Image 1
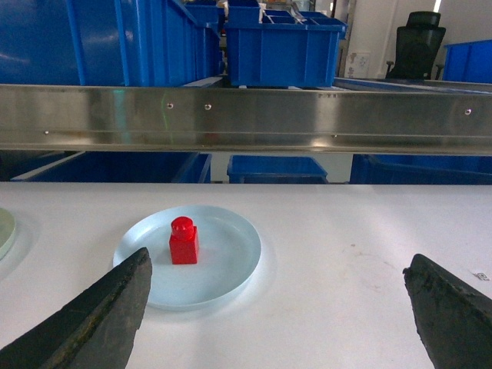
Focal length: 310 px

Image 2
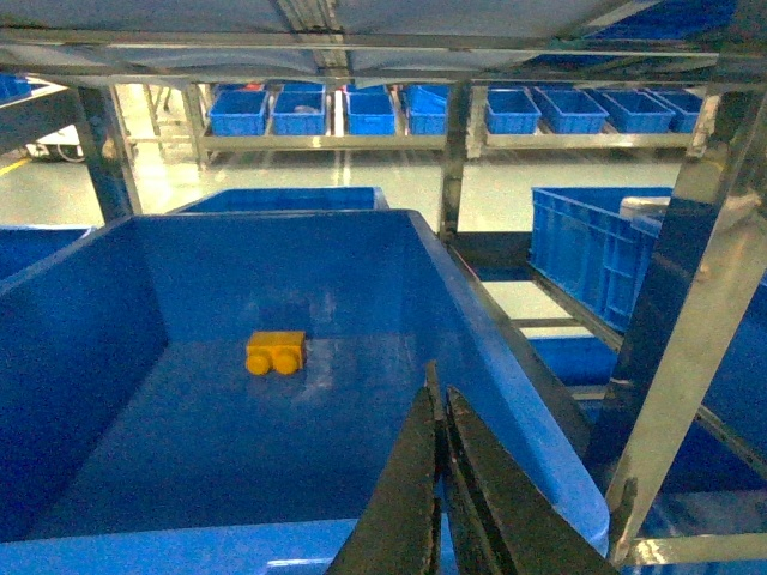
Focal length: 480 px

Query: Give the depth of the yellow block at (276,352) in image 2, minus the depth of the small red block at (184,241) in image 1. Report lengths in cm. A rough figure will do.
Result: 19 centimeters
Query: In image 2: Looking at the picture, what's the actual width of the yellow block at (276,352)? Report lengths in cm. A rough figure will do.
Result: ~7 centimeters
